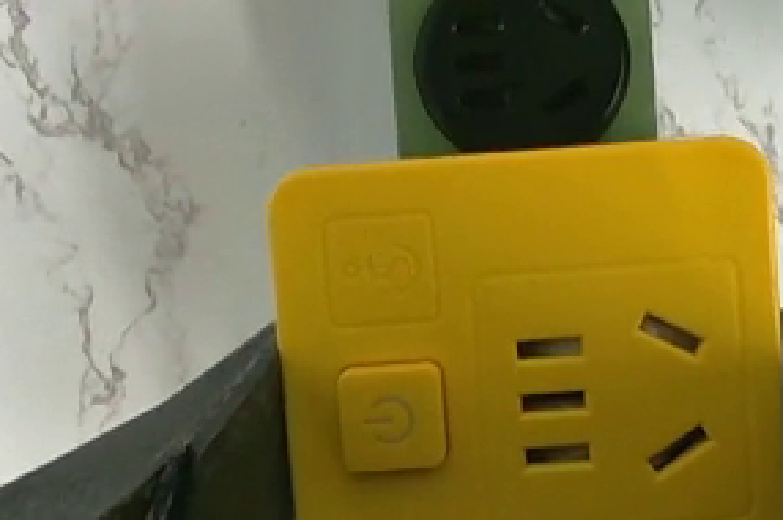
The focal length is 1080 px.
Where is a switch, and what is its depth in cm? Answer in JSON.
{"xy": [390, 406], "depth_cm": 12.0}
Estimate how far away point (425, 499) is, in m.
0.122
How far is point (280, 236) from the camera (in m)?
0.121
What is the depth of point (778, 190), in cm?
29.0
